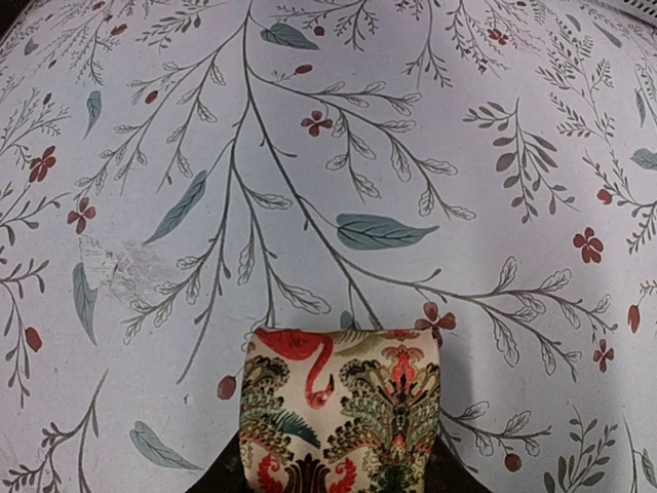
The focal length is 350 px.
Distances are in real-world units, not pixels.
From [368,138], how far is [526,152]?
7.1 centimetres

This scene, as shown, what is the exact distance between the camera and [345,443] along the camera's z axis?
65 millimetres

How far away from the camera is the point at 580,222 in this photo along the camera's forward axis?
12.3cm

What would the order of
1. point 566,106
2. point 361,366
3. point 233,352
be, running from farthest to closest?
point 566,106
point 233,352
point 361,366

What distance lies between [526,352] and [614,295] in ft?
0.18

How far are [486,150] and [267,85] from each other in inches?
3.82

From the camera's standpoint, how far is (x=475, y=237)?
11.9 cm

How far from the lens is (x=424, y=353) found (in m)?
0.07

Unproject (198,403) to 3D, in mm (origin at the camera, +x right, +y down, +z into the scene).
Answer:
(-41, 50, 97)

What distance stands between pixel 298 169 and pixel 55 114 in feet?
0.46

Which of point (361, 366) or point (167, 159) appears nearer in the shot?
point (361, 366)

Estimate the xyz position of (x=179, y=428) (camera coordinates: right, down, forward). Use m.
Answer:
(-0.048, 0.059, 0.094)

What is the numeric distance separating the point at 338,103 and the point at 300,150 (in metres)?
0.03

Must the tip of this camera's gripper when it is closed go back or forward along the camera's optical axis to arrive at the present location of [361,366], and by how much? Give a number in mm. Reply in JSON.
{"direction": "back", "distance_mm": 20}

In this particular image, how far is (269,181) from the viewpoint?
0.406ft

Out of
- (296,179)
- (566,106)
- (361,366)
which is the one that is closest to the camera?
(361,366)

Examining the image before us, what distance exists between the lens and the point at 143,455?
9.0 centimetres

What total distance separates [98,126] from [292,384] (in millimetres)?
145

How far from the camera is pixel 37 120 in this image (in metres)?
0.14

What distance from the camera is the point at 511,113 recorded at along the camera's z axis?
0.14m

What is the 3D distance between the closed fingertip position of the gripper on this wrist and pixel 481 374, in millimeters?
50

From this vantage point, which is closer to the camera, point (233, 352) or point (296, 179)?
point (233, 352)

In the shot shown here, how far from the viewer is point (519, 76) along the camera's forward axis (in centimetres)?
15.0

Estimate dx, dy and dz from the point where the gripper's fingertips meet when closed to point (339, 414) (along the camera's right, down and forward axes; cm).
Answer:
(0.1, -1.7, -2.6)

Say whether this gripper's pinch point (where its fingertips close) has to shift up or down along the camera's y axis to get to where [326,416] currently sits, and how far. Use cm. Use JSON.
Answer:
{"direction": "up", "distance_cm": 1.6}

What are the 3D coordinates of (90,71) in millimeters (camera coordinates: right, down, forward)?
(-133, -96, 147)
